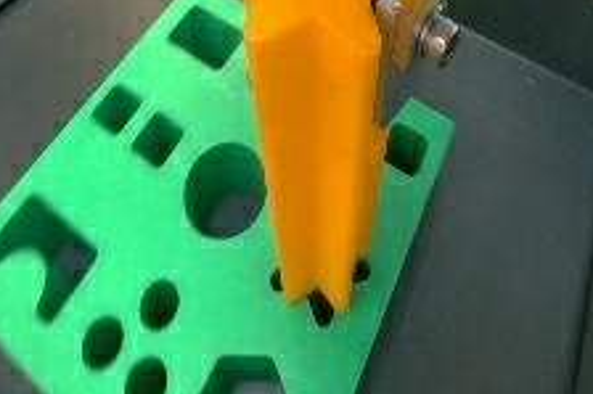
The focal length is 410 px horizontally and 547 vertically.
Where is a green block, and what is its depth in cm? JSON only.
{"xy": [141, 347], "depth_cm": 21.9}
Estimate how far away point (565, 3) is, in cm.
33.7
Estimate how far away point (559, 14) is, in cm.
34.3
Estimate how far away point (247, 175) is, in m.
0.30
